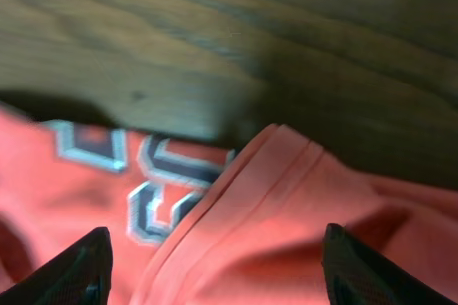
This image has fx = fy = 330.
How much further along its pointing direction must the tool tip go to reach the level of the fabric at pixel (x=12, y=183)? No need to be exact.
5 cm.

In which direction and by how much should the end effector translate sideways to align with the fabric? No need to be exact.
9 cm to the left.

